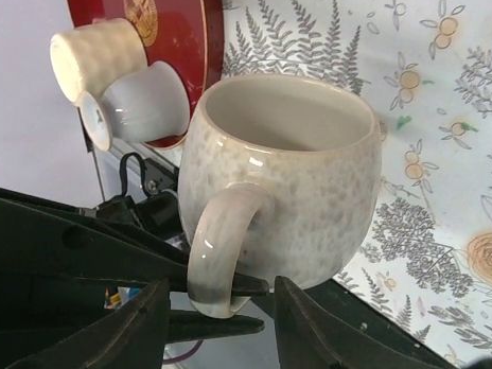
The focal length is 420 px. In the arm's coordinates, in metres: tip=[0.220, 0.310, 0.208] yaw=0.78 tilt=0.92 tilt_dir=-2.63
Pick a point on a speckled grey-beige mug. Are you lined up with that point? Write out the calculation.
Speckled grey-beige mug: at (287, 182)
Going straight down, the gripper lands at: (220, 283)
Gap right in the image ~ -0.006 m, after correcting for the viewing angle (in raw pixels, the point is right of the landing spot)
Gap up in the image ~ 0.025 m
Image right, in the arm's axes = (cos(yaw), sin(yaw)) = (cos(0.78), sin(0.78)) = (0.711, 0.703)
Image up, in the arm's axes = (-sin(yaw), cos(yaw)) = (-0.703, 0.711)
Move = gap right * image right + gap up * image up = -0.006 * (0.711, 0.703) + 0.025 * (-0.703, 0.711) = (-0.022, 0.014) m
New position = tip + move = (0.220, 0.310) + (-0.022, 0.014) = (0.198, 0.324) m
Distance to move = sqrt((-0.022)**2 + 0.014**2) = 0.026 m
Lined up (within 0.02 m)? 0.026 >= 0.02, so no
